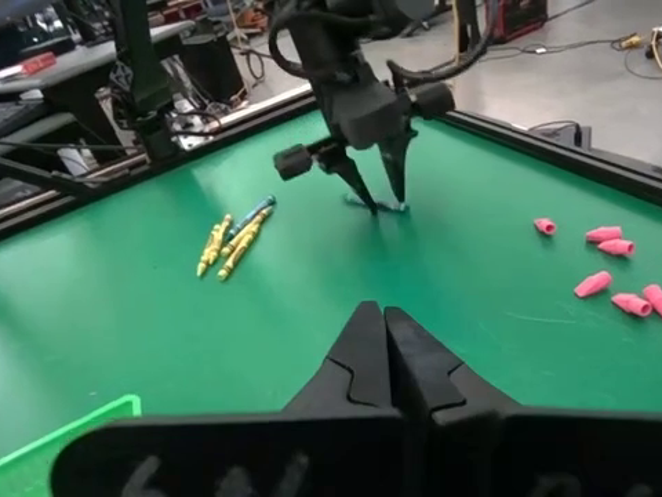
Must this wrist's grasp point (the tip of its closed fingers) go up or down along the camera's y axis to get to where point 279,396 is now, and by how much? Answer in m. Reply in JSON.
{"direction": "down", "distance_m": 0.091}

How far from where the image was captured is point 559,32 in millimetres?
3578

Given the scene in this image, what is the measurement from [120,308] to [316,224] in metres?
0.23

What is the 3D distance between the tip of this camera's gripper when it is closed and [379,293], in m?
0.29

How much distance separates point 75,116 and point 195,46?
2.33 m

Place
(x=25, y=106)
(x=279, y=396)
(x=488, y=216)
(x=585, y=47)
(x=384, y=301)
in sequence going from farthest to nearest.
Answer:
(x=585, y=47) > (x=25, y=106) > (x=488, y=216) > (x=384, y=301) > (x=279, y=396)

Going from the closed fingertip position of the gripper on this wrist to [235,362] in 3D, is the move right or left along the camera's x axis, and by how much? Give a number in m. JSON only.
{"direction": "left", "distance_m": 0.093}

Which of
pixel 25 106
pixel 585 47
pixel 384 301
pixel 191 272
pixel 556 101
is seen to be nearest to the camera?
pixel 384 301

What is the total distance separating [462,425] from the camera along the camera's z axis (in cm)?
5.8

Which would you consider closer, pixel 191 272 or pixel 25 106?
pixel 191 272

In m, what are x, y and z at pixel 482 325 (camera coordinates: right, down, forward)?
(0.114, 0.058, 0.335)

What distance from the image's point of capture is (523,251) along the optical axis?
1.271 ft

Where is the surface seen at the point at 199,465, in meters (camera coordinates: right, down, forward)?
(-0.011, 0.018, 0.036)

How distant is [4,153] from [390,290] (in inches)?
37.31

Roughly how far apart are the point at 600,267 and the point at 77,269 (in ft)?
1.92

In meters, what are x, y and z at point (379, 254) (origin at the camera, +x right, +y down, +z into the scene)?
(0.048, 0.006, 0.440)

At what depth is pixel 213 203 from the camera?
628mm

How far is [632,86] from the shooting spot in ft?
8.37

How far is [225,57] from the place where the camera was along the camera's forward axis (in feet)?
10.82

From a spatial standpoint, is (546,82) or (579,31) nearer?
(546,82)

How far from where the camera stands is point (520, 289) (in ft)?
1.16

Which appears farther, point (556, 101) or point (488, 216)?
point (556, 101)

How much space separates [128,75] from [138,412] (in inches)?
20.93

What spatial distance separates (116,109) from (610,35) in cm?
373.7

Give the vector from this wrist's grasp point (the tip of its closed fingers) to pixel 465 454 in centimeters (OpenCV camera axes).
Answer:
(0.3, 0.7, -5.3)

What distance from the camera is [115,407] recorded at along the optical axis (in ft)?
0.98

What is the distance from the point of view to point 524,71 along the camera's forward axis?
313.0 cm
